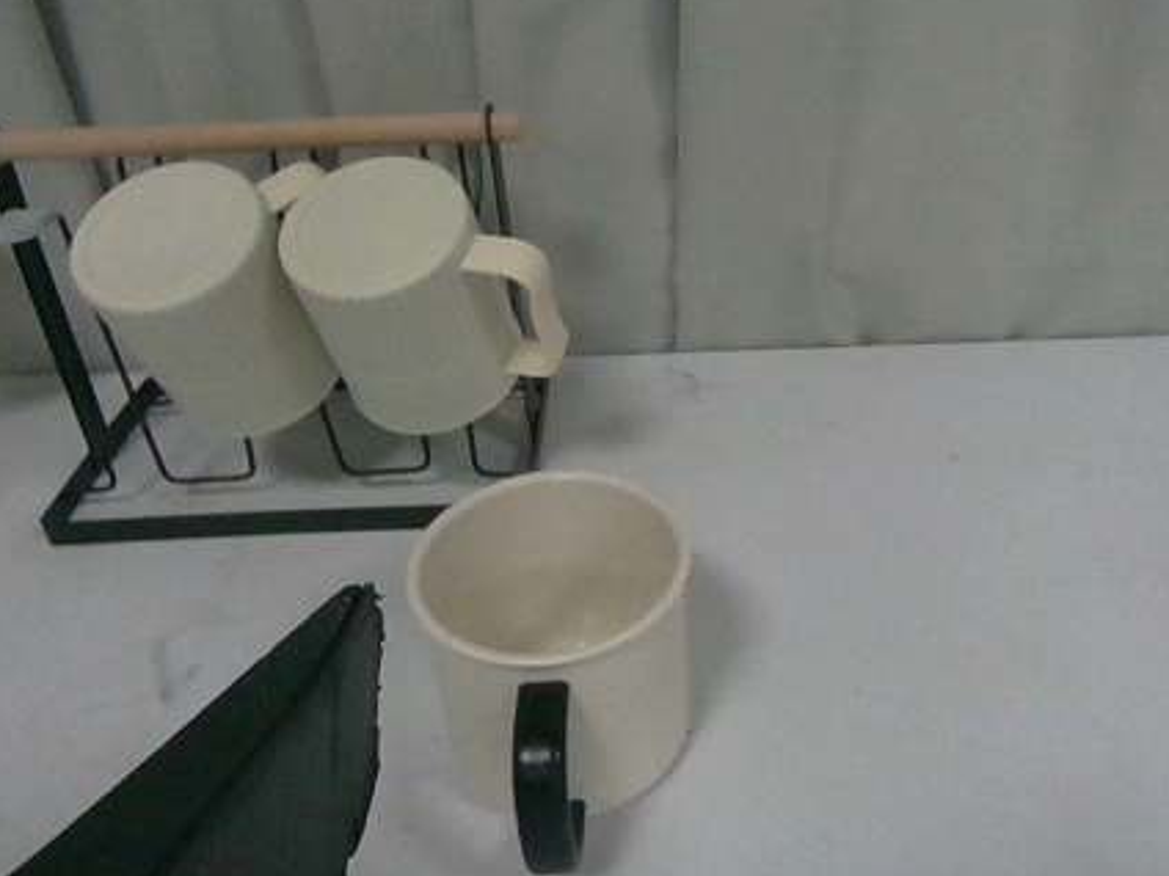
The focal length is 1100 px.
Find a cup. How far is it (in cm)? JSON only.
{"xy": [544, 588], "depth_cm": 43.0}
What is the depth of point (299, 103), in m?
0.529
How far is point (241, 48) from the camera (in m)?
0.509
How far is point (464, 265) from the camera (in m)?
0.420
